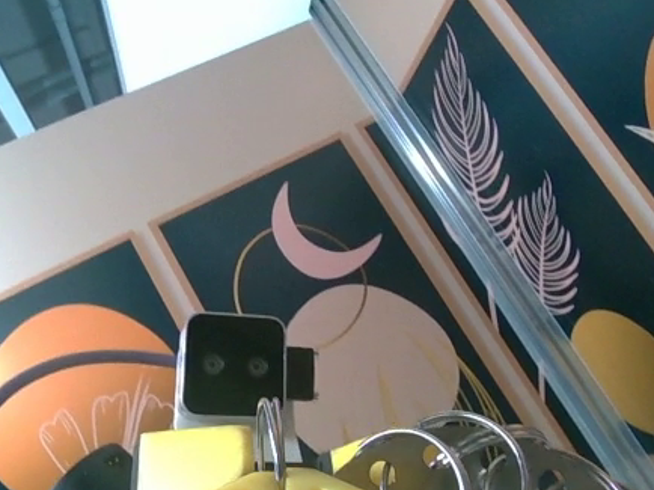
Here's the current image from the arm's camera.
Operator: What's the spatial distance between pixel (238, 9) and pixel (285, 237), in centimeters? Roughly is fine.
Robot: 194
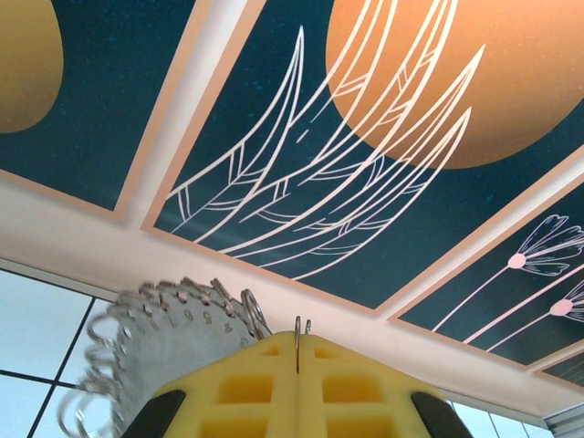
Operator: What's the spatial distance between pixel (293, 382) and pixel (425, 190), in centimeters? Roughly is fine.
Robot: 33
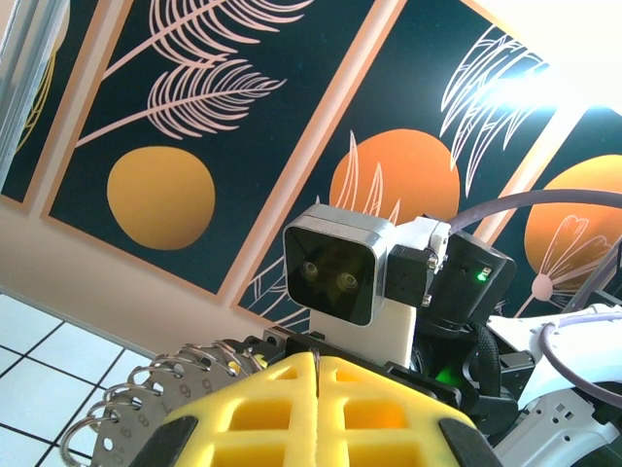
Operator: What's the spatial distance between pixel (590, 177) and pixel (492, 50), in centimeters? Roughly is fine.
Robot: 29
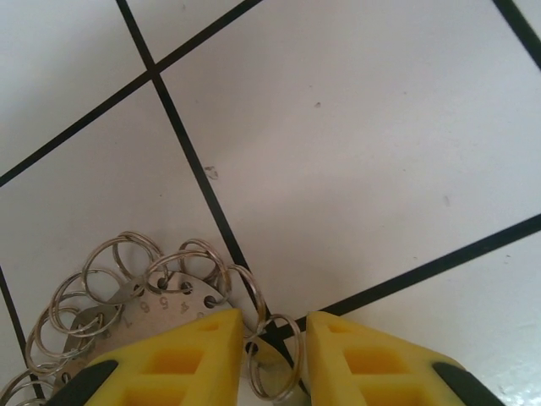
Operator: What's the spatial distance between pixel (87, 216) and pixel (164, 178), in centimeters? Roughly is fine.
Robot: 4
